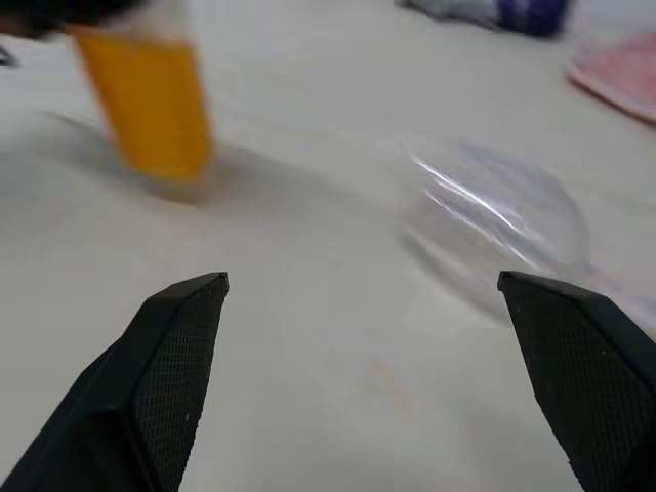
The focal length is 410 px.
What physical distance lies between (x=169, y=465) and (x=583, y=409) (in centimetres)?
7.2

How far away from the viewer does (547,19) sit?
0.487 meters

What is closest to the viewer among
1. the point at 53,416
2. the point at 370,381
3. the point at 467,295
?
the point at 53,416

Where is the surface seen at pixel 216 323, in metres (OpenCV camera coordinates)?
(-0.024, 0.018, 0.096)

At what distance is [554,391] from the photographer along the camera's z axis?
0.259 feet

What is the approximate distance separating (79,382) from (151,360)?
1.0cm

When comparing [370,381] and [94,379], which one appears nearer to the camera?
[94,379]

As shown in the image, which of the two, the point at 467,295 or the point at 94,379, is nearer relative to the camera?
the point at 94,379

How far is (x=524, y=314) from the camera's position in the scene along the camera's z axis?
3.61 inches

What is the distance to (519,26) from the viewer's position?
0.508m

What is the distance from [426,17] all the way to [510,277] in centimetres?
59.0

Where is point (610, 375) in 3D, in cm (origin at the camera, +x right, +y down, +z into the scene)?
(4.7, 2.0, 6.4)

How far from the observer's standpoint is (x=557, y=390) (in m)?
0.078

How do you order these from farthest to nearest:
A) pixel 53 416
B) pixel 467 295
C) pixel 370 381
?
pixel 467 295 > pixel 370 381 > pixel 53 416

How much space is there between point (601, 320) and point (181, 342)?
0.074 meters

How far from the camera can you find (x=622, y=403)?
0.062 m

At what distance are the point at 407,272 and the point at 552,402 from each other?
0.162 meters

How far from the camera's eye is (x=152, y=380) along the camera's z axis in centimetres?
6.2

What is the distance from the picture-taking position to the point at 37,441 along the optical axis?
54 mm

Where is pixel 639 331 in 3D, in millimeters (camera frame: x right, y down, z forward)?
(53, 14, 67)

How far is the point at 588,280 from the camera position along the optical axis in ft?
0.737

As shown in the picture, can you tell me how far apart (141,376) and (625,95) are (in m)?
0.478
